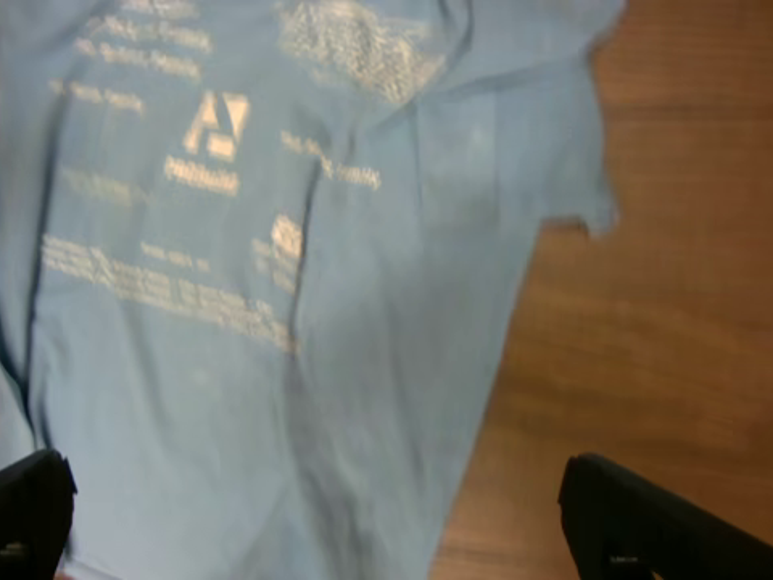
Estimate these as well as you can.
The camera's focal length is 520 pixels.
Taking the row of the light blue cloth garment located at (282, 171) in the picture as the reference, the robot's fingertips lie below it.
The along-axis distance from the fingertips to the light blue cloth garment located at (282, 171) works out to 27.8 centimeters.
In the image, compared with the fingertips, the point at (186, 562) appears lower.
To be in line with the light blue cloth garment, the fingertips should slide 2.4 centimeters left.
